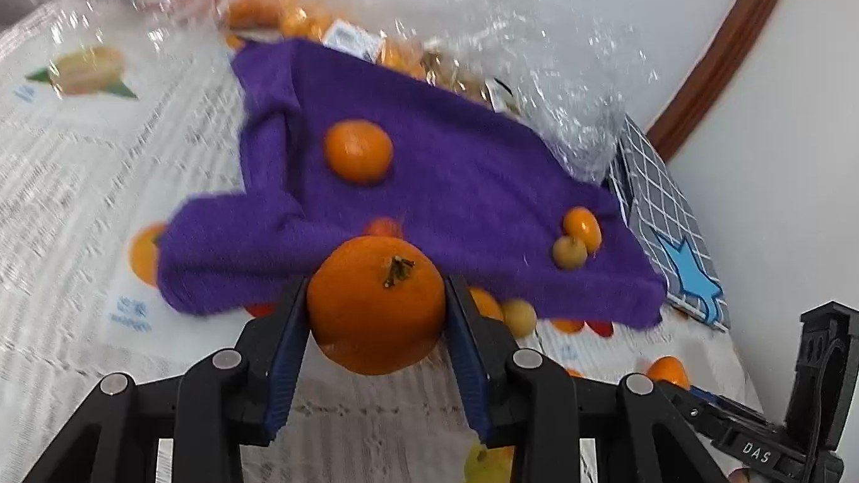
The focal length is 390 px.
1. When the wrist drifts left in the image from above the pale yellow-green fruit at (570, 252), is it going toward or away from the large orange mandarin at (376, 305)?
toward
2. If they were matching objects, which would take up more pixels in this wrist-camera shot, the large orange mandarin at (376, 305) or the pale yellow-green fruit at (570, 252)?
the large orange mandarin
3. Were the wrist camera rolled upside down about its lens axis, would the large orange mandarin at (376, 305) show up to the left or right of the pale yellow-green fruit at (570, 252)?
right
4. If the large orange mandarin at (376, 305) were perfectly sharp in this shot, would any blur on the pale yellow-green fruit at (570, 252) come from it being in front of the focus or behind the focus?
behind the focus
